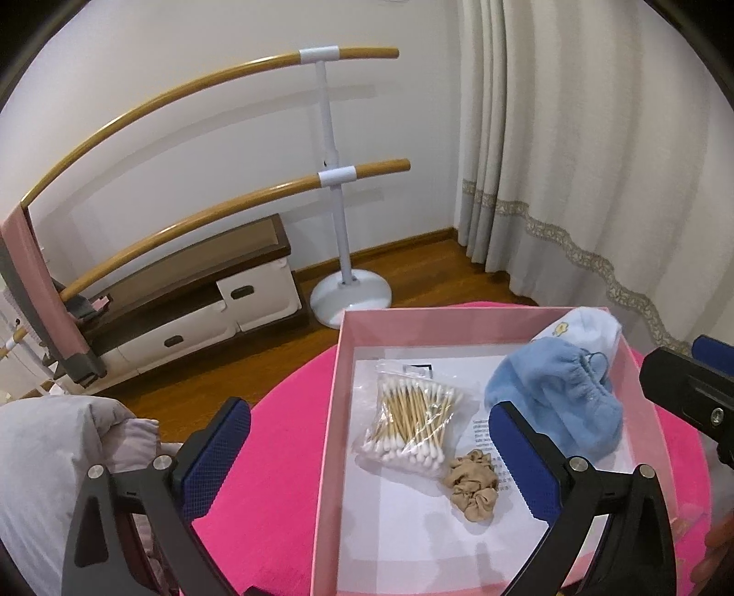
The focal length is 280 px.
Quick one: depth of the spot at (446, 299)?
1356 mm
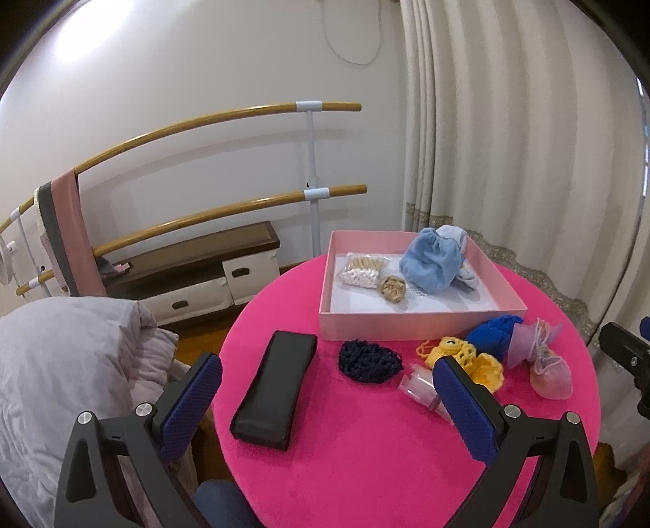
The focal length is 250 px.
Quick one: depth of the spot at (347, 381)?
313 mm
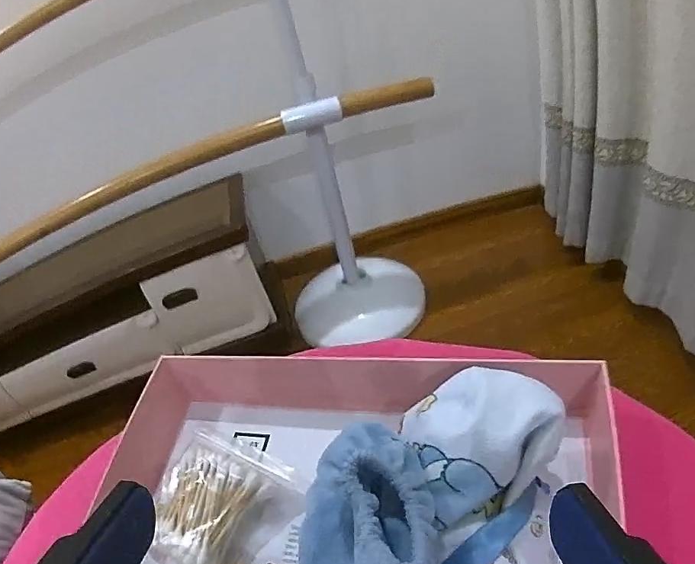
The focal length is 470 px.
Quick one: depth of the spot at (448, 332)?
1280 mm
